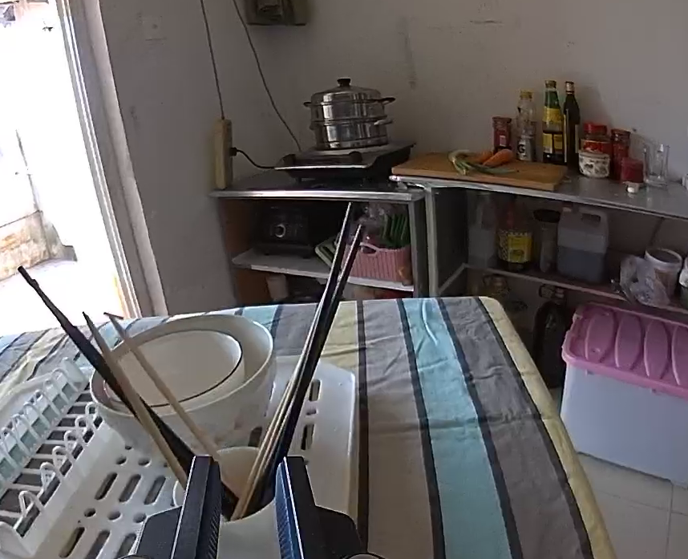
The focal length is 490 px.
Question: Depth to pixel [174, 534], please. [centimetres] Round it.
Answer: Approx. 8 cm

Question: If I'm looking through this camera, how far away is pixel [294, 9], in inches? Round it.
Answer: Approx. 66 in

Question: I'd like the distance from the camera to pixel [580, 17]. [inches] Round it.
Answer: Approx. 49 in

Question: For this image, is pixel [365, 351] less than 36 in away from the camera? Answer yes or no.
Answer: Yes

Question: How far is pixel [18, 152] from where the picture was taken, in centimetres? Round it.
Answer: Approx. 252 cm

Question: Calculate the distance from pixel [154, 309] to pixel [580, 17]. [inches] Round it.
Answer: Approx. 67 in

